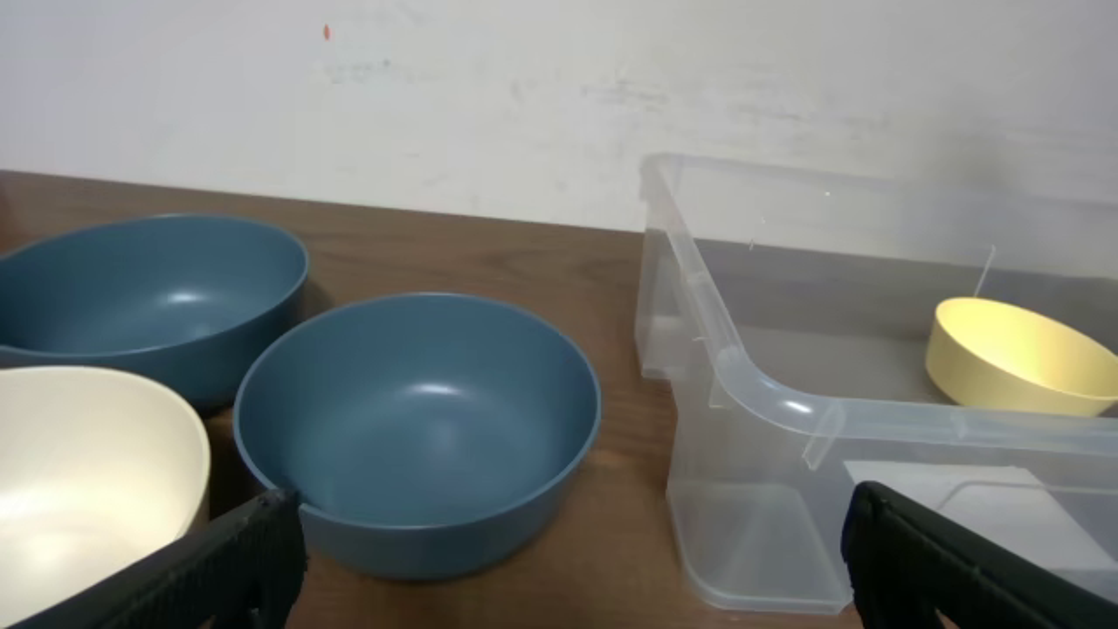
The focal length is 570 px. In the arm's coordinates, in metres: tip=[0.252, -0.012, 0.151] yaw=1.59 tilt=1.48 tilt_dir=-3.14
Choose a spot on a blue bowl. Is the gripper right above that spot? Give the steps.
Blue bowl: pixel (158, 297)
Spot straight below the gripper: below the image
Offset right in the image ≈ -0.268 m
Offset up in the image ≈ 0.280 m
Image right, in the arm's axes = (cos(yaw), sin(yaw)) = (cos(1.59), sin(1.59)) = (-0.019, 1.000)
Image up, in the arm's axes = (-sin(yaw), cos(yaw)) = (-1.000, -0.019)
Move = offset right × image right + offset up × image up = -0.268 × (-0.019, 1.000) + 0.280 × (-1.000, -0.019) = (-0.275, -0.273) m
Goal = tip + move = (0.252, -0.012) + (-0.275, -0.273) = (-0.023, -0.285) m
Length of the move = √((-0.275)² + (-0.273)²) = 0.387 m
Lined up (within 0.02 m)? 0.387 ≥ 0.02, so no
